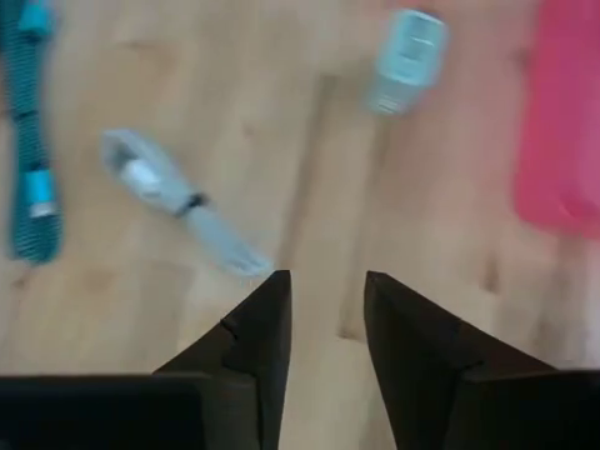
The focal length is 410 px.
[request] Which sits in front relative to the camera, the surface at (134,149) or the surface at (1,391)?
[reply] the surface at (1,391)
[request] how far away is the surface at (134,149) from the surface at (450,269)
[reply] 7.8 inches
[request] Could you estimate how far the surface at (313,74) is from the camera?
[reply] 10.0 inches
